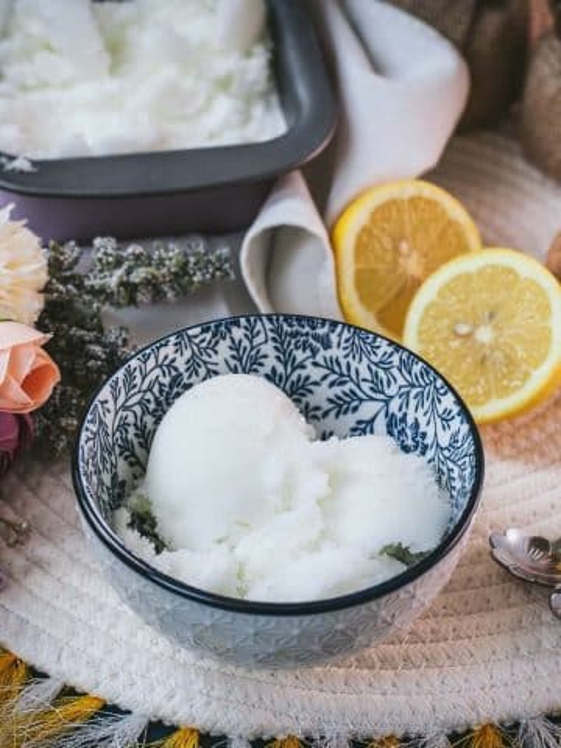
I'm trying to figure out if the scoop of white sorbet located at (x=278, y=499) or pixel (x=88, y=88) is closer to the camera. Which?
scoop of white sorbet located at (x=278, y=499)
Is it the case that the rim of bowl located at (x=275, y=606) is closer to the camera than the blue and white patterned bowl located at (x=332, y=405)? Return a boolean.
True
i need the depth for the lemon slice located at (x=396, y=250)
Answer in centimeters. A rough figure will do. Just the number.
68
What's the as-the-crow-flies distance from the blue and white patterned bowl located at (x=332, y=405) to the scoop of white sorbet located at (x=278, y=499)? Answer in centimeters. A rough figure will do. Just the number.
7
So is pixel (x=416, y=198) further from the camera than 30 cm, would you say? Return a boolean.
True
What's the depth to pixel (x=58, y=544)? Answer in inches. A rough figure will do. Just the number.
23
